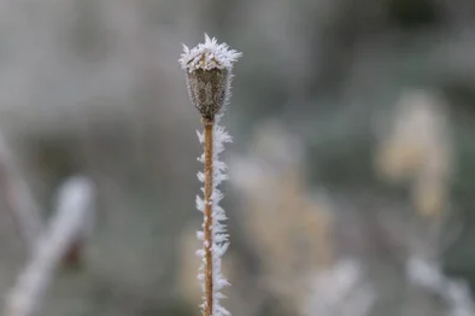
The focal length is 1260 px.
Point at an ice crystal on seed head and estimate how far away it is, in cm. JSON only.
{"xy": [209, 75], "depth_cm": 28.0}
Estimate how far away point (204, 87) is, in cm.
28.0
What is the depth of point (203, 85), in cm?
28.0
